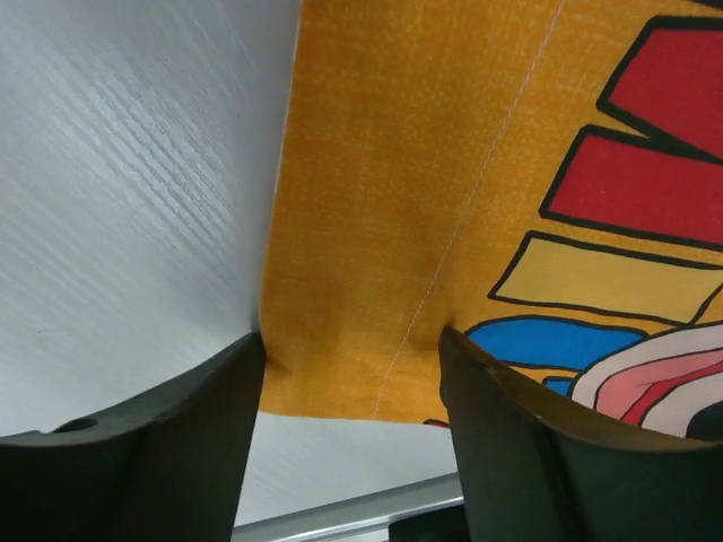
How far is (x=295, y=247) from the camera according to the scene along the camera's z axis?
118mm

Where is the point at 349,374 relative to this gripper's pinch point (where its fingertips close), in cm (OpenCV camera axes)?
(0.0, 1.5, 0.7)

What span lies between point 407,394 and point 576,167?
9.9 centimetres

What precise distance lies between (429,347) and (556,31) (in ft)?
0.32

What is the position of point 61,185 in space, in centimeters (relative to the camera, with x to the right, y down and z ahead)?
(-7.1, -2.1, 10.4)

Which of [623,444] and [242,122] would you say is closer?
[623,444]

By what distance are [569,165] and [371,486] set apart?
186 millimetres

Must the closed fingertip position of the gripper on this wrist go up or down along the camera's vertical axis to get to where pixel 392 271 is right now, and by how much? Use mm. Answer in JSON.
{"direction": "up", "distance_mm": 21}

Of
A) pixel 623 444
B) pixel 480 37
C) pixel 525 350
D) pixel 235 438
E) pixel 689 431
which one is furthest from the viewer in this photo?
pixel 689 431

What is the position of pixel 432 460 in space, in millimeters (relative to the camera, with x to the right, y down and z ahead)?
(34, 89, 212)

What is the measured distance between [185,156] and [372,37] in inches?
1.92

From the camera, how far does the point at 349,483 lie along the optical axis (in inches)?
8.82

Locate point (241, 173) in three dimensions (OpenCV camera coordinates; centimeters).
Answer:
(-2.8, -2.4, 10.4)

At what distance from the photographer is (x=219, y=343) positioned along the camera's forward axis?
0.473ft

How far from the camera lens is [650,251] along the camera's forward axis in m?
0.13

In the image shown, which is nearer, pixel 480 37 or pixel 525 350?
pixel 480 37

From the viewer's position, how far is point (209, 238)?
11.6 cm

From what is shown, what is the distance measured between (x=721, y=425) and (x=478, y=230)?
0.18m

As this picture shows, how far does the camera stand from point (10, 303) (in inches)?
5.03

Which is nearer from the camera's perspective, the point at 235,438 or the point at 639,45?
the point at 639,45

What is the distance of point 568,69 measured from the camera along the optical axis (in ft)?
0.30

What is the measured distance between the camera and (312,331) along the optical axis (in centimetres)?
14.0

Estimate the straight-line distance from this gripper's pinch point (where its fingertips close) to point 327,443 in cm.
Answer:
7.0

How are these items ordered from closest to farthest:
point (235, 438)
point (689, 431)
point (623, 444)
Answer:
point (623, 444) < point (235, 438) < point (689, 431)

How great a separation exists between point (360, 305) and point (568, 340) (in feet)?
0.25

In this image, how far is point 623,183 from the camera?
11.2cm

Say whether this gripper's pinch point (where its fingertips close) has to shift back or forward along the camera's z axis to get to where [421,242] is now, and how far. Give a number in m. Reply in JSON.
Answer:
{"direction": "back", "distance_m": 0.029}
